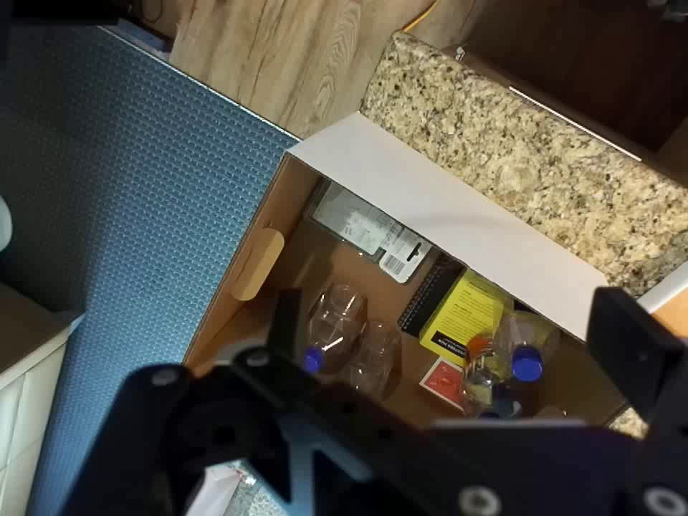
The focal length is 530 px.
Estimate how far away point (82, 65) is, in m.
1.73
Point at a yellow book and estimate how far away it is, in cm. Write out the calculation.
Pixel: (475, 303)
Edge pixels: (441, 302), (484, 333)
Apparent span = √((484 - 441)² + (333 - 302)²) = 53 px
Actual span ≈ 7.2 cm
Depth = focal length × actual span / apparent span = 530 × 7.2 / 53 = 72.0 cm
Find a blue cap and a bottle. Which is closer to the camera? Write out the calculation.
Blue cap: at (526, 357), depth ≈ 52.7 cm
Bottle: at (367, 371), depth ≈ 70.1 cm
Compare the depths: 52.7 < 70.1
Answer: blue cap
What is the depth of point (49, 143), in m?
1.88
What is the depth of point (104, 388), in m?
2.33
